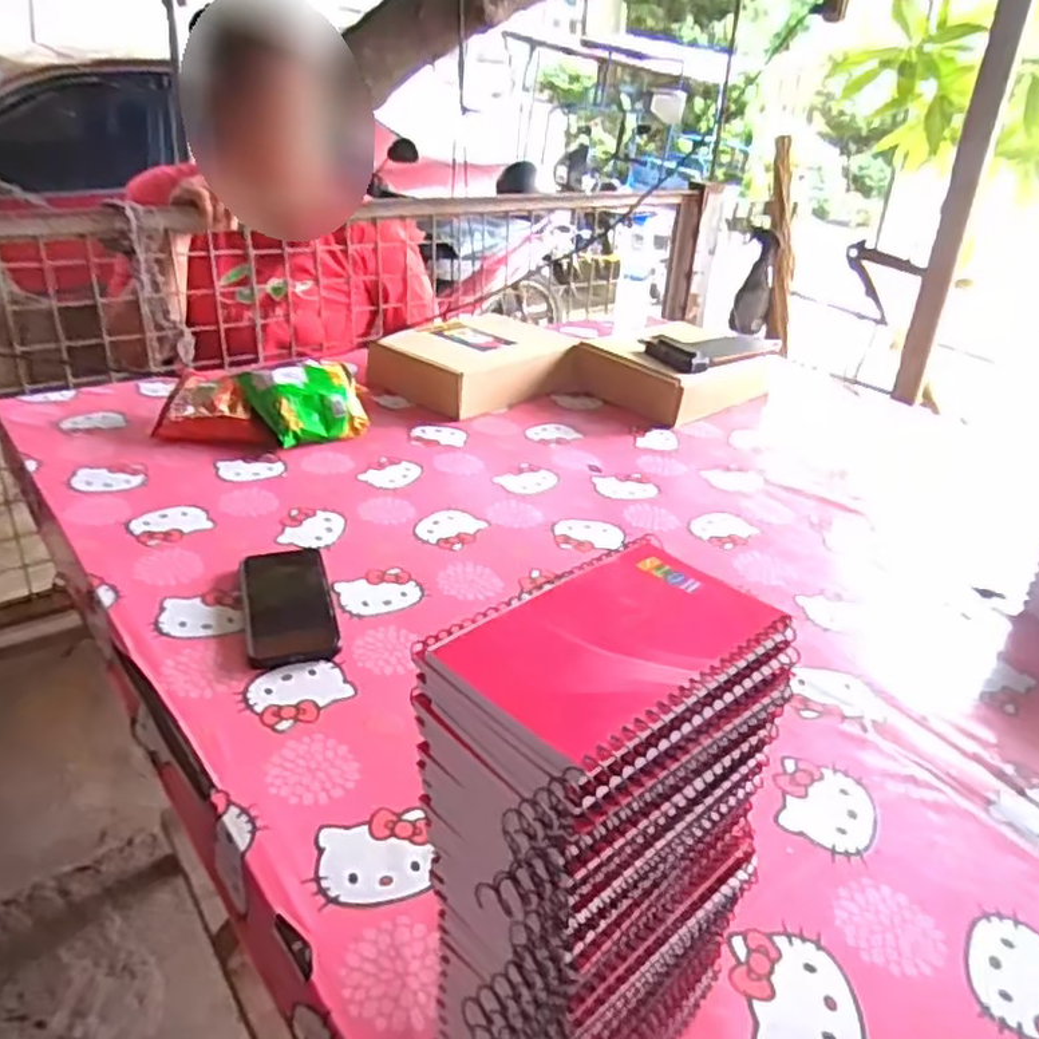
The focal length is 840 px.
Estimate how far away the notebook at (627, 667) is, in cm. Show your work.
Edges: (470, 744), (763, 601)
Real size across the line of sight ≈ 12.8 cm
Size in pixels = √((763 − 470)² + (744 − 601)²) = 326 px
Depth = focal length × real size ÷ size in pixels = 840 × 12.8 ÷ 326 = 33.0 cm
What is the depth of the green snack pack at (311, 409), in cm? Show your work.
Edges: (250, 408), (357, 389)
Real size across the line of sight ≈ 14.2 cm
Size in pixels = √((357 − 250)² + (408 − 389)²) = 109 px
Depth = focal length × real size ÷ size in pixels = 840 × 14.2 ÷ 109 = 109.4 cm
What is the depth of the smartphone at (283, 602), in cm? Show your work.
Edges: (277, 551), (294, 665)
Real size across the line of sight ≈ 10.5 cm
Size in pixels = √((294 − 277)² + (665 − 551)²) = 115 px
Depth = focal length × real size ÷ size in pixels = 840 × 10.5 ÷ 115 = 76.7 cm
